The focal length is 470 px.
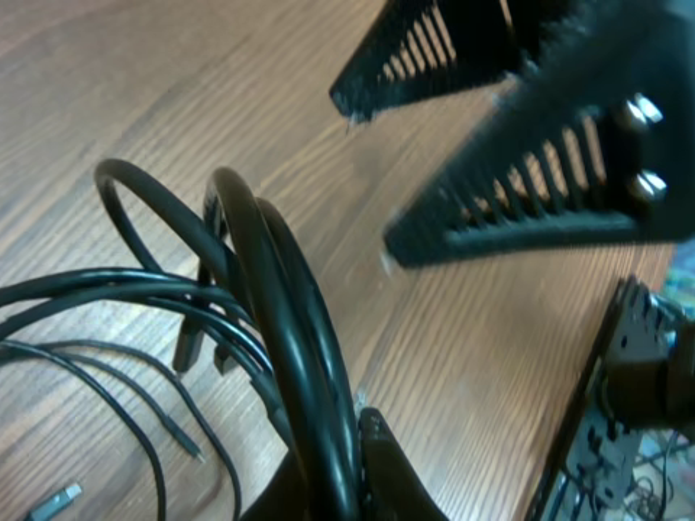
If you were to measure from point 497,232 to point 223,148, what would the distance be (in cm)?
34.6

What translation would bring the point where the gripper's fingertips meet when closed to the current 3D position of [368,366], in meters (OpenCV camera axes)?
(0.018, 0.057, 0.309)

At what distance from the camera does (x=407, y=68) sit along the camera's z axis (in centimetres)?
19.9

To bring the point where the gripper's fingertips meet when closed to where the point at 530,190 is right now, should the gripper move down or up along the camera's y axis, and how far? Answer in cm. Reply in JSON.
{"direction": "up", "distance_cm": 5.2}

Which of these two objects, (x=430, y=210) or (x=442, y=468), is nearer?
(x=430, y=210)

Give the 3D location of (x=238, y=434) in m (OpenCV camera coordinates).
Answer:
(-0.081, 0.130, 0.351)

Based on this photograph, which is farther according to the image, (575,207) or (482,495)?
(482,495)

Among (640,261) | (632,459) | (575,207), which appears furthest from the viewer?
(640,261)

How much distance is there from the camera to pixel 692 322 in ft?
1.24

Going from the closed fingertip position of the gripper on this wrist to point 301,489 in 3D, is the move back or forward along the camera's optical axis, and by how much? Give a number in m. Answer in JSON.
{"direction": "back", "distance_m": 0.034}

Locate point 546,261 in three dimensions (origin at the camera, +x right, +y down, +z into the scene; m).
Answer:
(0.220, 0.001, 0.515)

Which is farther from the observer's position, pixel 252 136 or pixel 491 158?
pixel 252 136

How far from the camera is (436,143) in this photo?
0.51m

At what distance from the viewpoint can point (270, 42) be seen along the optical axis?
0.48 metres

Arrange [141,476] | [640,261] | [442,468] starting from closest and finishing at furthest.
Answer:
[141,476] < [442,468] < [640,261]

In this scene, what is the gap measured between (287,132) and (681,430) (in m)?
0.42

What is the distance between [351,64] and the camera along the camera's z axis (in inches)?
7.60

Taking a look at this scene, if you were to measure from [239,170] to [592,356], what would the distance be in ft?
1.32

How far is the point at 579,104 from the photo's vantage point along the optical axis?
9.8 cm

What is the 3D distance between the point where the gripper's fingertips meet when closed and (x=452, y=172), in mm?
64

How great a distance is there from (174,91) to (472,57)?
315 millimetres

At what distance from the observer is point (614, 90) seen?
9.6cm

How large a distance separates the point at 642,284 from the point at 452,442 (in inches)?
12.14

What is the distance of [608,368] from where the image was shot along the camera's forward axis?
0.45 meters

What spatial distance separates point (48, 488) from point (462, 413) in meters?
0.32

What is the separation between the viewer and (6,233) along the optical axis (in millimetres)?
340

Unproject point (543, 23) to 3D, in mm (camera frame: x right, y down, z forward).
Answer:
(73, -88, 173)
